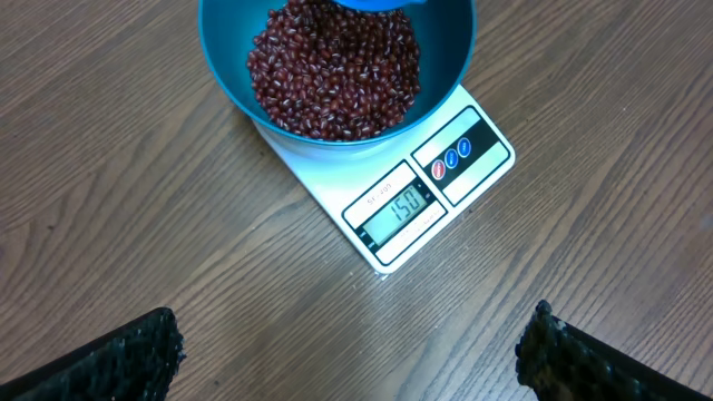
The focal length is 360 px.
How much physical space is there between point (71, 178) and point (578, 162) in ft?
1.41

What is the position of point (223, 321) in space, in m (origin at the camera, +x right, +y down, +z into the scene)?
(-0.106, 0.094, 0.282)

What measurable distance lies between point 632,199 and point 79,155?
0.47 meters

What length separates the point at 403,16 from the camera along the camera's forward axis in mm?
277

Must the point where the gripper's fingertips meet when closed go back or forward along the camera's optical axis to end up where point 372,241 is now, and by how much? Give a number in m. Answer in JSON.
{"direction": "forward", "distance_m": 0.186}

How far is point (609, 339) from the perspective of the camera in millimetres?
295

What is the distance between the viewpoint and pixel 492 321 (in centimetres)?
29.2

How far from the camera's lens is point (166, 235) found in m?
0.29

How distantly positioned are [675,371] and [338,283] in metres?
0.29

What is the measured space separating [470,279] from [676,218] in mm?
194

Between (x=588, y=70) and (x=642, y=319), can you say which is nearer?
(x=642, y=319)

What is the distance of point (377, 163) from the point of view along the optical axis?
0.29 m

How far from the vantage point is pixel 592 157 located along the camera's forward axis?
31.9cm

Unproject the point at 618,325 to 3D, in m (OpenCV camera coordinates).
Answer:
(0.216, 0.103, 0.297)

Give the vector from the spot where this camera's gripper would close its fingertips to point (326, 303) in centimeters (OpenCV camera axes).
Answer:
(-2.4, 4.7, 19.3)

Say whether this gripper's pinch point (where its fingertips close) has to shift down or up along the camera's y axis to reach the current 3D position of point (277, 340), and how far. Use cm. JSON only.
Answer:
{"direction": "down", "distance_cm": 7.5}

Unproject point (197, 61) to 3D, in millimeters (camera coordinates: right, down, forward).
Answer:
(-141, -123, 315)

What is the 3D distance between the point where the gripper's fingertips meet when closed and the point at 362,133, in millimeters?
178

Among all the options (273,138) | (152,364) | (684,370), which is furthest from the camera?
(684,370)

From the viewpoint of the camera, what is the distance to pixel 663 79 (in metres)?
0.33

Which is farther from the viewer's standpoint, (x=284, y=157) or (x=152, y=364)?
(x=284, y=157)

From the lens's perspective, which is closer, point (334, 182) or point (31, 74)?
point (334, 182)

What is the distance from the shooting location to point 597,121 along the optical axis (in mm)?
324

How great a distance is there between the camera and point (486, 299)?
29.5cm

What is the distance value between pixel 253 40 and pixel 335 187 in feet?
0.41

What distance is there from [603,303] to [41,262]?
0.46m

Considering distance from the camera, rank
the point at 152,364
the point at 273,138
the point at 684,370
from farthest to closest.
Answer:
the point at 684,370, the point at 273,138, the point at 152,364
